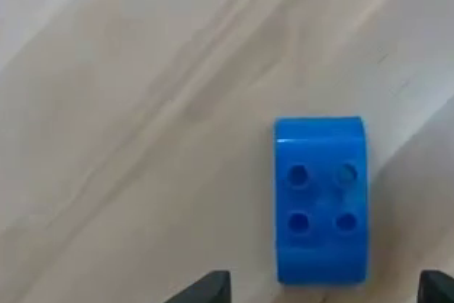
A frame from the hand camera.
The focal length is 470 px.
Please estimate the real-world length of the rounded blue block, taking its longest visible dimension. ~2.4 in
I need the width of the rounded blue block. ~1.3 in
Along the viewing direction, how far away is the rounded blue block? ~6.4 in
